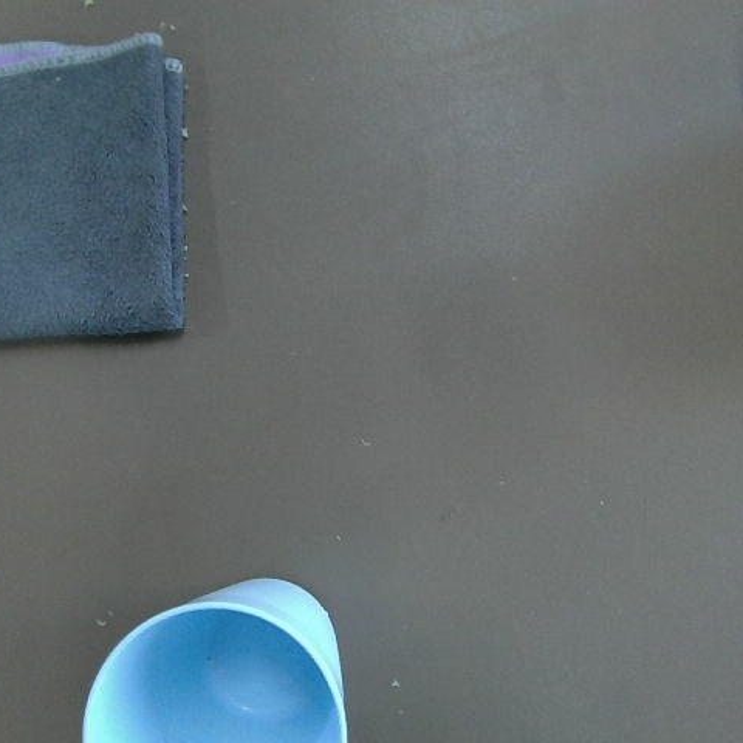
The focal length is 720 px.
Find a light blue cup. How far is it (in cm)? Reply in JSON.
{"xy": [237, 664], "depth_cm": 28.9}
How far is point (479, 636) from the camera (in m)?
0.288
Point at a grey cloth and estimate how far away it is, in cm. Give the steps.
Position in the image: (33, 184)
Opposite edges: (32, 42), (32, 336)
Apparent size = 336 − 42 = 294 px
Real size ≈ 12.9 cm
Depth = focal length × real size / apparent size = 720 × 12.9 / 294 = 31.6 cm
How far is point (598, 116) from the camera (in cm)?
30.2
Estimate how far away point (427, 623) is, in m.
0.289
